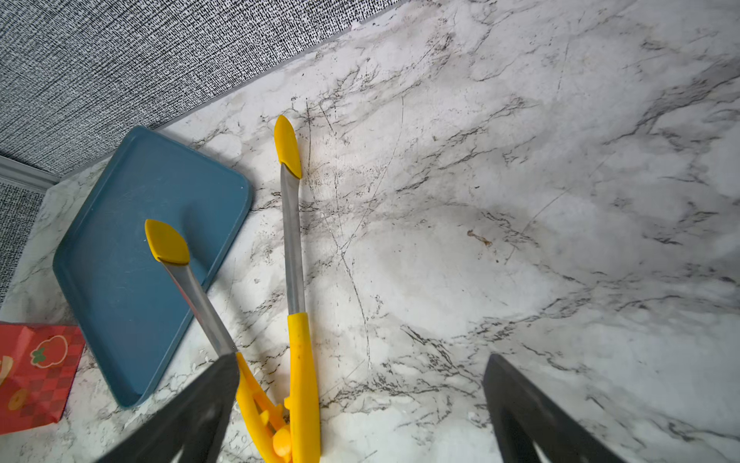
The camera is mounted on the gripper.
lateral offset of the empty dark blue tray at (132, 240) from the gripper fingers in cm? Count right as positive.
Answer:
-33.6
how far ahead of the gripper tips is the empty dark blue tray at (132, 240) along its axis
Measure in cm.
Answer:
26.2
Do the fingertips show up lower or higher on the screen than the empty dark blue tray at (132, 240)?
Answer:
lower
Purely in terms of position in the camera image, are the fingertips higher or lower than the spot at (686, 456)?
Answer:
higher
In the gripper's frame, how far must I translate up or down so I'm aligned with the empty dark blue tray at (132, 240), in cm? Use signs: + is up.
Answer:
-10.0
